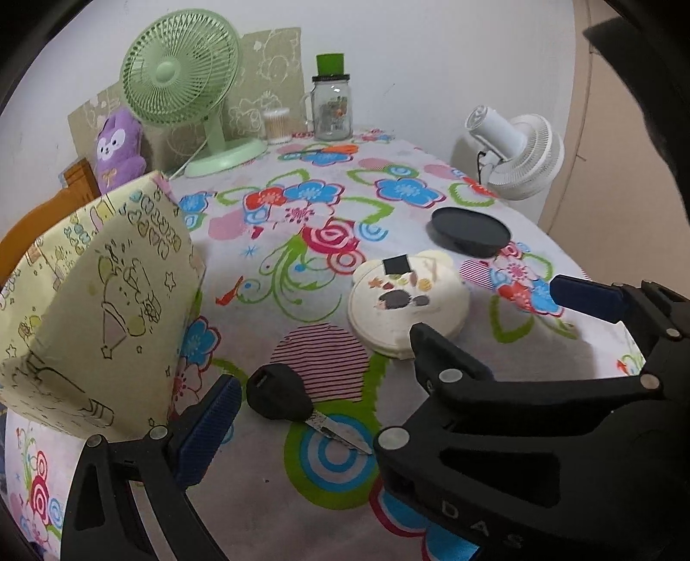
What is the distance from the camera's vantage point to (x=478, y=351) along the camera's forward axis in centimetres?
14.6

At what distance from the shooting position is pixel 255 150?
419 mm

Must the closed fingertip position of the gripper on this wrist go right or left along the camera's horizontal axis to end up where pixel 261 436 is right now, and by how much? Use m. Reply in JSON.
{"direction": "left", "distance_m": 0.044}

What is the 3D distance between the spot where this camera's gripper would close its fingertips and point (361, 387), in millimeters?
15

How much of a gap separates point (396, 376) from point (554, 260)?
0.681ft

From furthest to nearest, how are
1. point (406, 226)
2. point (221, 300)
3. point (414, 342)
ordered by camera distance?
point (406, 226) > point (221, 300) > point (414, 342)

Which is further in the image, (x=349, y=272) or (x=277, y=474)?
(x=349, y=272)

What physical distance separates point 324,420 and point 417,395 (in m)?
0.050

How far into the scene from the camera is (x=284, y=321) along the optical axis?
0.168m

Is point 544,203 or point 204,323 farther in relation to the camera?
point 544,203

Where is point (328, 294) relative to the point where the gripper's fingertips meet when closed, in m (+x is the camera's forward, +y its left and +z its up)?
(0.051, 0.013, 0.040)

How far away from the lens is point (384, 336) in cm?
14.2

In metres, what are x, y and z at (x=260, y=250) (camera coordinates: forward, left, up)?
(0.219, 0.076, 0.045)

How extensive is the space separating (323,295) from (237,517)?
0.148m

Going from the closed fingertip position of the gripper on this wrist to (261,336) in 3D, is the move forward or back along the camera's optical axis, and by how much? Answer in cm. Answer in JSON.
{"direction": "forward", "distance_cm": 3.0}

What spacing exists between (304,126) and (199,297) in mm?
538

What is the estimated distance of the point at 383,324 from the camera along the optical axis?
0.483 ft

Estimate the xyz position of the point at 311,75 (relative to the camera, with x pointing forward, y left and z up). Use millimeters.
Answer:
(436, 83, 515)

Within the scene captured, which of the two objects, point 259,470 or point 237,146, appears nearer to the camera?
point 259,470

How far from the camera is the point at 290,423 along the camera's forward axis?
12.4cm

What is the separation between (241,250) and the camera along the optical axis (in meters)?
0.220

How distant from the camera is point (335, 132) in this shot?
1.427 ft

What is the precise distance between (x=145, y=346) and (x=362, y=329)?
0.399ft

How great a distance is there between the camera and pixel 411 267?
17.0cm

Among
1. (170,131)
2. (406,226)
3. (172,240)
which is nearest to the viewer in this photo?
(172,240)

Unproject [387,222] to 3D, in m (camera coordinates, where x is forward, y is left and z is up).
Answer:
(0.238, -0.038, 0.074)

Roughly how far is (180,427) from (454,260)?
0.209m
